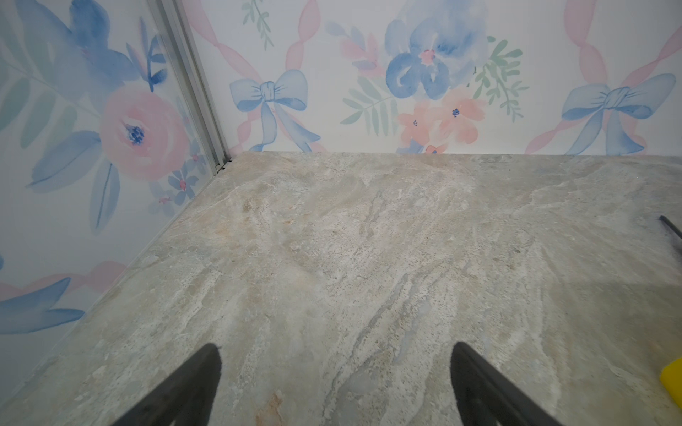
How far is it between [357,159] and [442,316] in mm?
289

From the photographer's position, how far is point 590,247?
0.825 feet

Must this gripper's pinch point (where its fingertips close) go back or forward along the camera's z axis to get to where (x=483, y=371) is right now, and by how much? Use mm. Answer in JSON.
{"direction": "back", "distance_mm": 19}

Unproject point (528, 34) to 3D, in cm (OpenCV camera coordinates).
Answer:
(27.7, -24.6, 34.4)

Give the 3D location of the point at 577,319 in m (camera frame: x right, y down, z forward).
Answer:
(0.198, 0.078, 0.195)

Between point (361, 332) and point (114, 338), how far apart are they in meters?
0.210

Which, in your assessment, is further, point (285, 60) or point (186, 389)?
point (285, 60)

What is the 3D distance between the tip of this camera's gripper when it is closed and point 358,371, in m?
0.099

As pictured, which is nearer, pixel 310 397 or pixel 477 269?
pixel 310 397

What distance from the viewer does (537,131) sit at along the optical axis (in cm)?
41.2

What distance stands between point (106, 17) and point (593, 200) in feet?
2.107

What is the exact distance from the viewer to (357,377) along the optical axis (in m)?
0.172

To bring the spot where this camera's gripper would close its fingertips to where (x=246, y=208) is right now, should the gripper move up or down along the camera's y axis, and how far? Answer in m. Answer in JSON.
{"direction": "up", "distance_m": 0.062}

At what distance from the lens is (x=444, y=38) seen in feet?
1.167

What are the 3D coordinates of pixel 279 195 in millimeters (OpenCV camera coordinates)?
(-84, -30, 354)

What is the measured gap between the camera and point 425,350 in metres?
0.184

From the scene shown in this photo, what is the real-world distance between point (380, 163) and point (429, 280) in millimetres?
230

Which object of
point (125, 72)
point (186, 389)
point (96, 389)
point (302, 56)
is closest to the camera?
point (186, 389)

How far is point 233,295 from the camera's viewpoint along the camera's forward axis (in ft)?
0.752

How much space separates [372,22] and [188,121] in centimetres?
33.7

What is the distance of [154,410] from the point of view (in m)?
0.062

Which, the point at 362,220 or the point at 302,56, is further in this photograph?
the point at 302,56

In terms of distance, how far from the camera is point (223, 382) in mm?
174

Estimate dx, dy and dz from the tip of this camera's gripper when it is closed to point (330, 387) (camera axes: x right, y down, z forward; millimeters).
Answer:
(-3, 62, 75)

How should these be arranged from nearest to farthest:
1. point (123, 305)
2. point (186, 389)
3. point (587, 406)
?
1. point (186, 389)
2. point (587, 406)
3. point (123, 305)

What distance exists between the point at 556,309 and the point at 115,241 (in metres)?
0.481

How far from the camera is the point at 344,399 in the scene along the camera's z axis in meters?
0.163
